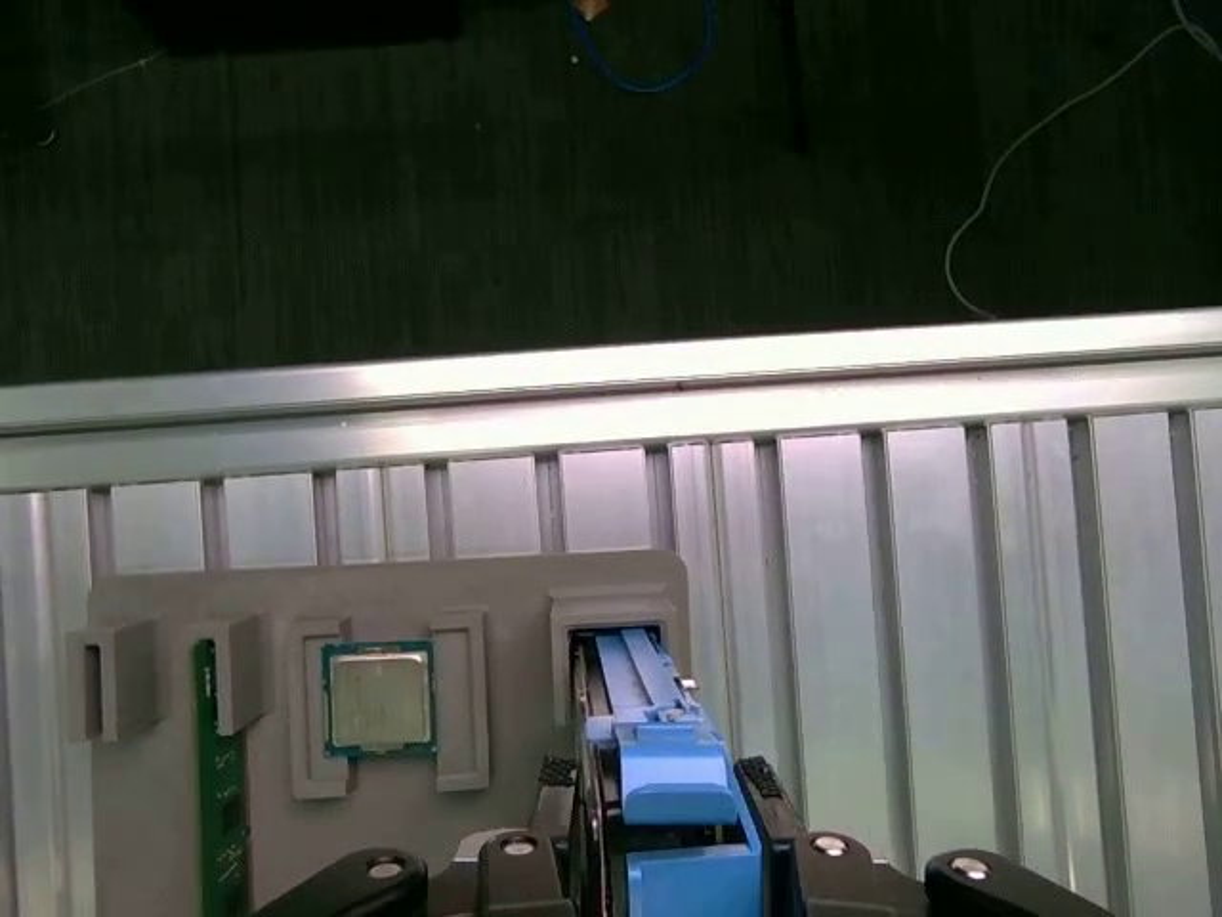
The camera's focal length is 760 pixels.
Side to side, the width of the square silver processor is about 0.035 m.
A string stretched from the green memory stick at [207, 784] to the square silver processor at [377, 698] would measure 0.056 m.
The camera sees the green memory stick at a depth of 0.232 m.
